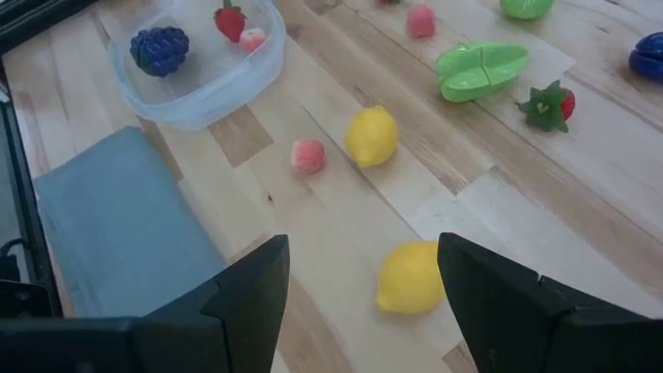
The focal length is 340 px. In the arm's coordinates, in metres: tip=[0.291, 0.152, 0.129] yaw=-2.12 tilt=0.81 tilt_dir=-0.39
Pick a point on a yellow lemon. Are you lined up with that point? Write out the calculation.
Yellow lemon: pixel (411, 275)
Spot straight below the gripper: (381, 295)
Error right in the image ≈ 0.019 m
Error up in the image ≈ 0.011 m
Image right, in the arm's axes = (cos(yaw), sin(yaw)) = (cos(-2.12), sin(-2.12)) = (-0.522, -0.853)
Image up, in the arm's axes = (-sin(yaw), cos(yaw)) = (0.853, -0.522)
Move = error right · image right + error up · image up = 0.019 · (-0.522, -0.853) + 0.011 · (0.853, -0.522) = (-0.001, -0.022) m
Goal = tip + move = (0.291, 0.152) + (-0.001, -0.022) = (0.290, 0.130) m
Length of the move = √((-0.001)² + (-0.022)²) = 0.022 m
Lined up (within 0.02 m)? 0.022 ≥ 0.02, so no
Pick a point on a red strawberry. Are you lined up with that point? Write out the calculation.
Red strawberry: pixel (230, 21)
Spot straight below the gripper: (381, 295)
Error right in the image ≈ -0.147 m
Error up in the image ≈ 0.291 m
Image right, in the arm's axes = (cos(yaw), sin(yaw)) = (cos(-2.12), sin(-2.12)) = (-0.522, -0.853)
Image up, in the arm's axes = (-sin(yaw), cos(yaw)) = (0.853, -0.522)
Move = error right · image right + error up · image up = -0.147 · (-0.522, -0.853) + 0.291 · (0.853, -0.522) = (0.325, -0.027) m
Goal = tip + move = (0.291, 0.152) + (0.325, -0.027) = (0.616, 0.125) m
Length of the move = √(0.325² + (-0.027)²) = 0.326 m
Lined up (within 0.02 m)? 0.326 ≥ 0.02, so no
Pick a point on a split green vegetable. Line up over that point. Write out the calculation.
Split green vegetable: pixel (480, 70)
Spot straight below the gripper: (381, 295)
Error right in the image ≈ 0.091 m
Error up in the image ≈ 0.174 m
Image right, in the arm's axes = (cos(yaw), sin(yaw)) = (cos(-2.12), sin(-2.12)) = (-0.522, -0.853)
Image up, in the arm's axes = (-sin(yaw), cos(yaw)) = (0.853, -0.522)
Move = error right · image right + error up · image up = 0.091 · (-0.522, -0.853) + 0.174 · (0.853, -0.522) = (0.101, -0.168) m
Goal = tip + move = (0.291, 0.152) + (0.101, -0.168) = (0.392, -0.016) m
Length of the move = √(0.101² + (-0.168)²) = 0.196 m
Lined up before the move (within 0.02 m)? 0.196 ≥ 0.02, so no
